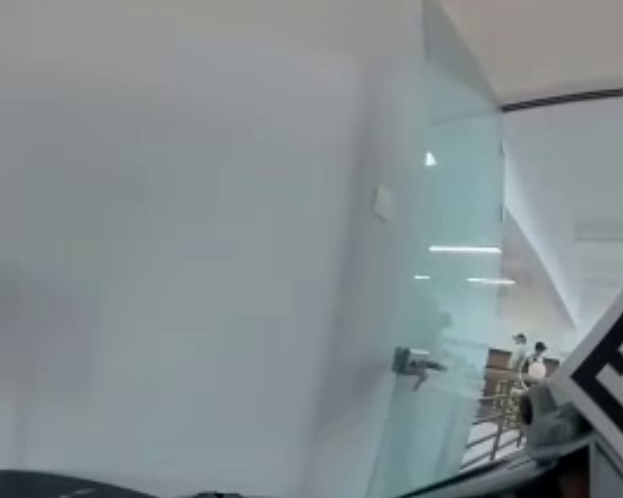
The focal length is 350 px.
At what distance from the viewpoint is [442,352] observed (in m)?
1.23

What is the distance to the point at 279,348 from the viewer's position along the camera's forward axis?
0.81 meters

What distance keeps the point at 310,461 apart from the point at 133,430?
1.769 ft

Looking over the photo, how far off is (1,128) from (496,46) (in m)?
2.28

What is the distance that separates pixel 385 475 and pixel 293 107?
3.466ft

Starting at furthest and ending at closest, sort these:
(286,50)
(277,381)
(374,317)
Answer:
(374,317)
(286,50)
(277,381)

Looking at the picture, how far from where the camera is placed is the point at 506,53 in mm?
1839

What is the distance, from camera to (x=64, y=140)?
0.49m

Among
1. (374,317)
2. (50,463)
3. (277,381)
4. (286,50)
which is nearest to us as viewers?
(50,463)

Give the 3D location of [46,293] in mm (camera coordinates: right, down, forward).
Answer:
(-412, 57, 455)

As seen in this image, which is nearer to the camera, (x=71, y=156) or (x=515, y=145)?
(x=71, y=156)

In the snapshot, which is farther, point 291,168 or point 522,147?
point 522,147

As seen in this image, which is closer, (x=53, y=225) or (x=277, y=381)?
(x=53, y=225)

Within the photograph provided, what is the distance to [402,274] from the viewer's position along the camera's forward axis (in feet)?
3.92

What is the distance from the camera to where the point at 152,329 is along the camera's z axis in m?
0.58

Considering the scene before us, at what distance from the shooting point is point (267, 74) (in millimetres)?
827

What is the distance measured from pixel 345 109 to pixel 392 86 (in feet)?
1.01

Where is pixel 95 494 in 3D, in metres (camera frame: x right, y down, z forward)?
(-0.324, 0.382, 0.400)

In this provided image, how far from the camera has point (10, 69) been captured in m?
0.43

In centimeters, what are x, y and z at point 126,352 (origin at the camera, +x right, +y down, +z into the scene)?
(-31.9, 17.7, 54.3)

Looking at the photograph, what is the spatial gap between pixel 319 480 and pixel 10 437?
0.83 meters

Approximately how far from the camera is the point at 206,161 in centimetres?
69.3

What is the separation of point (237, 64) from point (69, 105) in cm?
38.5
